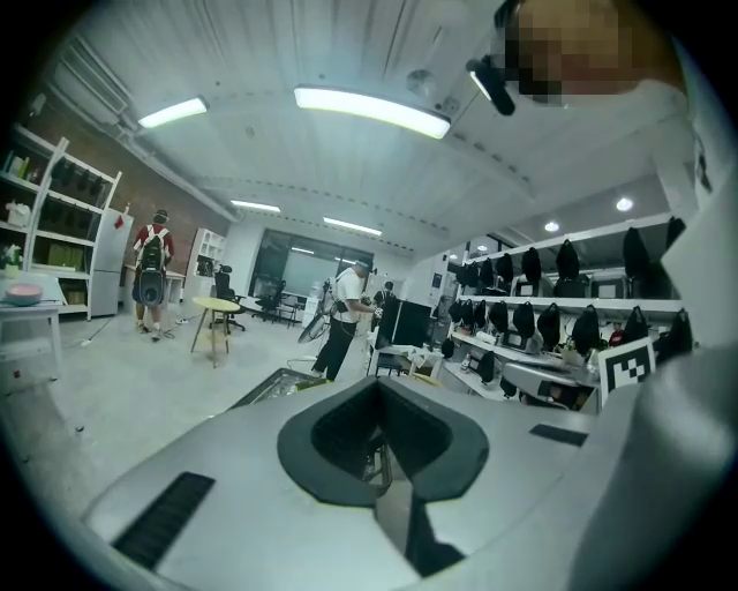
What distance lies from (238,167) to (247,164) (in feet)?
1.039

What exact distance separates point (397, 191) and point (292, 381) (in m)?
2.795

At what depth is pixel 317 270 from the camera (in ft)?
16.304

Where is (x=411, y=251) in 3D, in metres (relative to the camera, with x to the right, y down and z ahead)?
(1.203, -1.315, 5.205)

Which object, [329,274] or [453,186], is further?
[329,274]

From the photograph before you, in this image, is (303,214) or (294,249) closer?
(303,214)

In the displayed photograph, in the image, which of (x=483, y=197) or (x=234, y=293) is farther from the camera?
(x=234, y=293)

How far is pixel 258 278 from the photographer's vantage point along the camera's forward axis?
460.8 cm

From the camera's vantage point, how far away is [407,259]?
5.326m

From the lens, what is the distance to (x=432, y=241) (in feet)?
13.473

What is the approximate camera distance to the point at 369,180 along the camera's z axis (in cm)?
237.9

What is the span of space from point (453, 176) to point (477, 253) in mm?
5102

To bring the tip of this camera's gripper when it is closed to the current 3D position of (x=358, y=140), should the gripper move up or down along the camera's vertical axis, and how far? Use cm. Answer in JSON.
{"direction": "up", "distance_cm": 184.5}

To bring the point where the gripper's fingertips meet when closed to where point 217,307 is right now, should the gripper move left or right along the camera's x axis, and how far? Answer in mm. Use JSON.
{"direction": "left", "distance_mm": 1706}

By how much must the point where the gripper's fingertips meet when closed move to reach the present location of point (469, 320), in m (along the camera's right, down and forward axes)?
(0.996, 0.221, 1.529)

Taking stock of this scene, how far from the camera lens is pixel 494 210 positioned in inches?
85.88

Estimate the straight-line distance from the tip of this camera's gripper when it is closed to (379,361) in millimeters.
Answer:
2294

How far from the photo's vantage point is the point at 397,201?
2.790 metres

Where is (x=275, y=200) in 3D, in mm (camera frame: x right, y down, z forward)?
(-2278, -2198, 3494)

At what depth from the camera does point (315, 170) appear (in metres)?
2.316

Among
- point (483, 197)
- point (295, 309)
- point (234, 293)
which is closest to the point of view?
point (483, 197)

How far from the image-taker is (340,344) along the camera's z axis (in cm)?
195.5

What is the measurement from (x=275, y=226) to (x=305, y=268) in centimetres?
153.8

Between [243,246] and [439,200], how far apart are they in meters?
5.148

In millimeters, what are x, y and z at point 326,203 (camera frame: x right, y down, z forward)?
(-846, -1689, 2997)

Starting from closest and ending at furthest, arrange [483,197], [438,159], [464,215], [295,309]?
[438,159]
[483,197]
[464,215]
[295,309]

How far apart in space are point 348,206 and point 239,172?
2.259 metres
